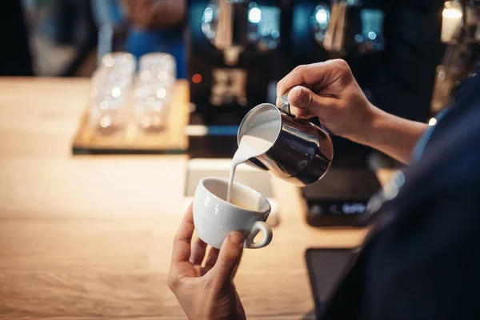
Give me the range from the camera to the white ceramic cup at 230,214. approx. 774 millimeters
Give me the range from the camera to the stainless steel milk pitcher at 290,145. approx. 804 millimeters
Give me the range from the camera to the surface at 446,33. approx. 1011 millimeters
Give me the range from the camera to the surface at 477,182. approx. 529 millimeters
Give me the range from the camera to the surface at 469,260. approx. 533 millimeters
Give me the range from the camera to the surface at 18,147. approx. 1163 millimeters
